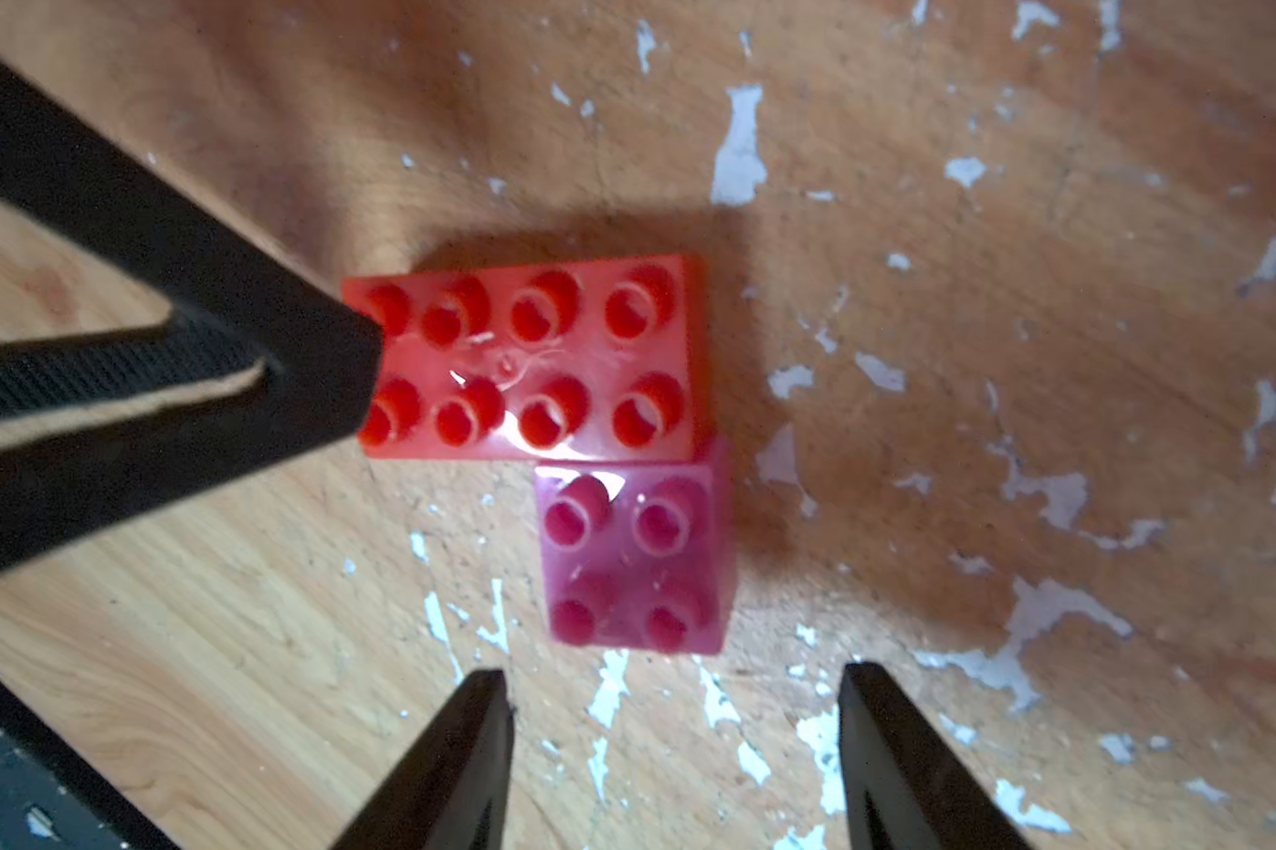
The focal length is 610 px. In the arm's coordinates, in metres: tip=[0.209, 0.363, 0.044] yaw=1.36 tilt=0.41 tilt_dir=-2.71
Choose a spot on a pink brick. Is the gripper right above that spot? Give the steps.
Pink brick: pixel (638, 566)
Spot straight below the gripper: (690, 667)
Gap right in the image ≈ -0.009 m
Gap up in the image ≈ 0.015 m
Image right, in the arm's axes = (cos(yaw), sin(yaw)) = (cos(1.36), sin(1.36)) = (0.209, 0.978)
Image up, in the arm's axes = (-sin(yaw), cos(yaw)) = (-0.978, 0.209)
Move = gap right × image right + gap up × image up = -0.009 × (0.209, 0.978) + 0.015 × (-0.978, 0.209) = (-0.017, -0.006) m
Goal = tip + move = (0.209, 0.363) + (-0.017, -0.006) = (0.192, 0.357) m
Length of the move = √((-0.017)² + (-0.006)²) = 0.018 m
Lined up (within 0.02 m)? 0.018 < 0.02, so yes
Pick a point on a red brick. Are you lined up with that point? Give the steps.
Red brick: pixel (537, 361)
Spot straight below the gripper: (690, 667)
Gap right in the image ≈ -0.028 m
Gap up in the image ≈ 0.047 m
Image right, in the arm's axes = (cos(yaw), sin(yaw)) = (cos(1.36), sin(1.36)) = (0.209, 0.978)
Image up, in the arm's axes = (-sin(yaw), cos(yaw)) = (-0.978, 0.209)
Move = gap right × image right + gap up × image up = -0.028 × (0.209, 0.978) + 0.047 × (-0.978, 0.209) = (-0.052, -0.018) m
Goal = tip + move = (0.209, 0.363) + (-0.052, -0.018) = (0.157, 0.345) m
Length of the move = √((-0.052)² + (-0.018)²) = 0.055 m
Lined up (within 0.02 m)? 0.055 ≥ 0.02, so no
